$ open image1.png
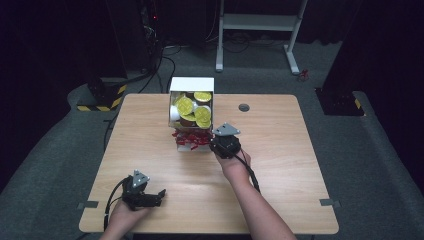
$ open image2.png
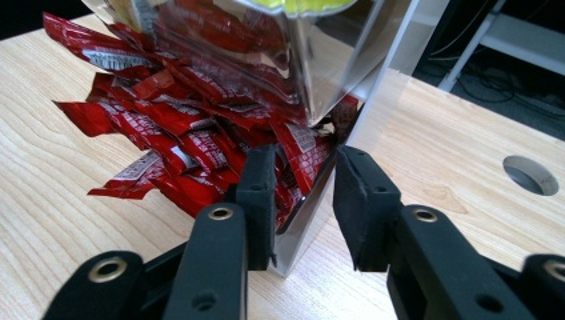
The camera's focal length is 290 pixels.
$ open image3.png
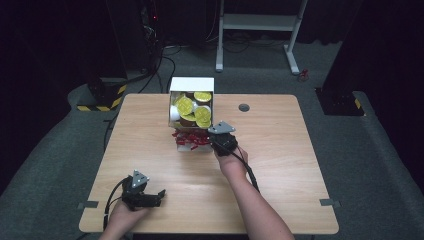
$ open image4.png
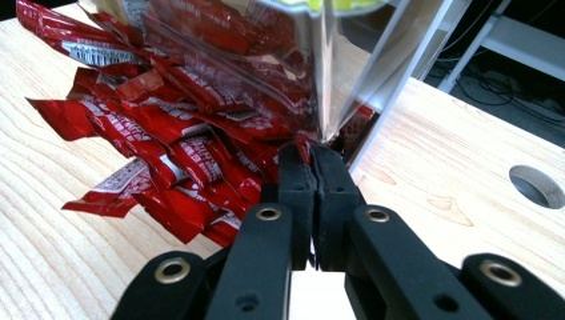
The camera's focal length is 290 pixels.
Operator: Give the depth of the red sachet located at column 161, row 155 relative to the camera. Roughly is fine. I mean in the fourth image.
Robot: Maybe 116 mm.
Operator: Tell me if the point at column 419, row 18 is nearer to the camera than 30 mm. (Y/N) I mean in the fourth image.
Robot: N
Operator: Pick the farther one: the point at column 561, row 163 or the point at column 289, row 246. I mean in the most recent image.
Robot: The point at column 561, row 163 is further away.
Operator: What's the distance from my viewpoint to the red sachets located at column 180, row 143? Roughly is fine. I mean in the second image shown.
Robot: The red sachets located at column 180, row 143 sits about 127 mm away.
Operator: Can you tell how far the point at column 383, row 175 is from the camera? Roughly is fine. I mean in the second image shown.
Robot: The point at column 383, row 175 sits about 83 mm away.
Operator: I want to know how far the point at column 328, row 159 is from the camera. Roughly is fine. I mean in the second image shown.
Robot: Roughly 127 mm from the viewpoint.
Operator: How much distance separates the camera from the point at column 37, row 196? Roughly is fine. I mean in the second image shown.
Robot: About 210 mm.
